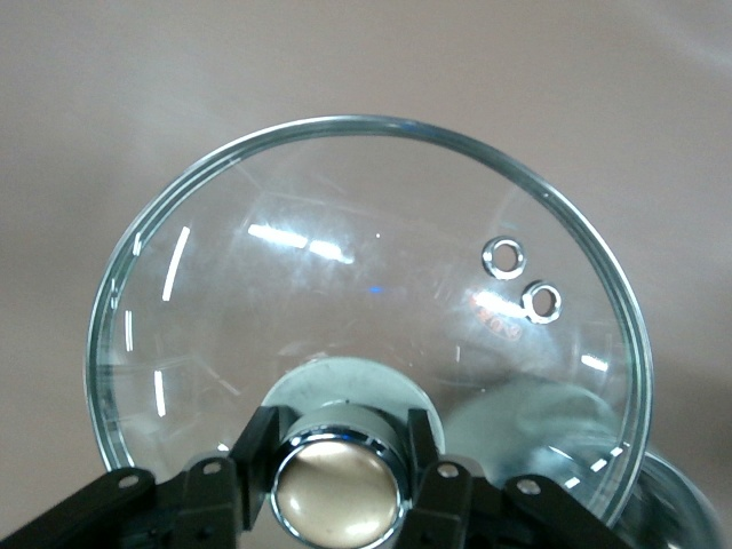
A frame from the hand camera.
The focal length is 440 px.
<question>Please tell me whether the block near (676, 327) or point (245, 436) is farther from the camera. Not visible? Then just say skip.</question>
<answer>skip</answer>
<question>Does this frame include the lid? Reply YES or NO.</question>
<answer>YES</answer>
